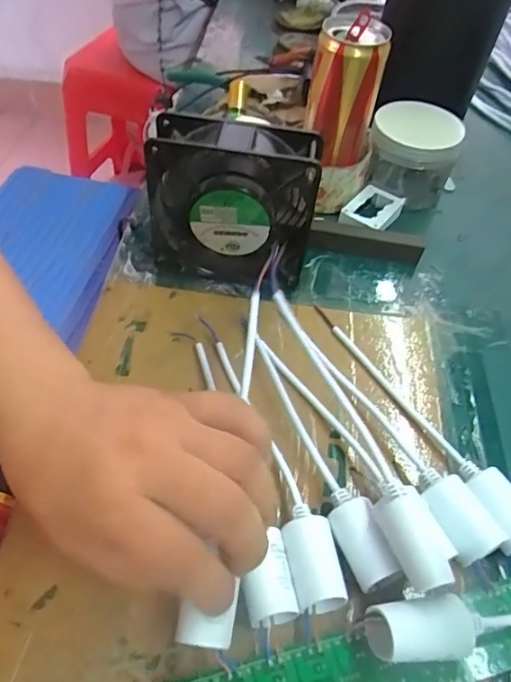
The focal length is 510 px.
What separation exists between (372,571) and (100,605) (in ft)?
0.47

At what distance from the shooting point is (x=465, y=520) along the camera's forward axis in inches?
11.26

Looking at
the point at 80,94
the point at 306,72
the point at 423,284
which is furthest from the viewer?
the point at 80,94

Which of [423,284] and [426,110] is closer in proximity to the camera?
[423,284]

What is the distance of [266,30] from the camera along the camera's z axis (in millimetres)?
737

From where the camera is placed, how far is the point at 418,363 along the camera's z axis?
385mm

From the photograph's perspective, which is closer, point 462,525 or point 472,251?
point 462,525

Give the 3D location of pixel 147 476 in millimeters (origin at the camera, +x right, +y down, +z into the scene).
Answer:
(-45, 56, 214)

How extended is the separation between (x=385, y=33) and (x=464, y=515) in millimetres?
354

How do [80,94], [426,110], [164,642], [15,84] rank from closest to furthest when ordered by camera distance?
1. [164,642]
2. [426,110]
3. [80,94]
4. [15,84]

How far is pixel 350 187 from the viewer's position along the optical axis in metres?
0.47

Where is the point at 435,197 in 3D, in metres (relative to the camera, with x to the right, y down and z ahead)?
(0.179, -0.143, 0.512)

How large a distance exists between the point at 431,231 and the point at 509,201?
10.2 cm

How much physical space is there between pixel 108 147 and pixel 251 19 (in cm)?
96.5

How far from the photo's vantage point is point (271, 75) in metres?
0.59

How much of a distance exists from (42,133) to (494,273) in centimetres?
188.6

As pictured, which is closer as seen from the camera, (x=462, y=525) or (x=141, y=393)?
(x=141, y=393)

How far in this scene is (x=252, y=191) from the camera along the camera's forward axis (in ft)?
1.18

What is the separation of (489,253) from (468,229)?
37mm

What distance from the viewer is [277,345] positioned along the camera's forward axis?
0.37 metres

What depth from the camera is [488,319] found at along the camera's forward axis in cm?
41.8

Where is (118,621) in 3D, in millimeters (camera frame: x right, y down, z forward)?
(-72, 147, 269)

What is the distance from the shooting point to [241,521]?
0.708ft
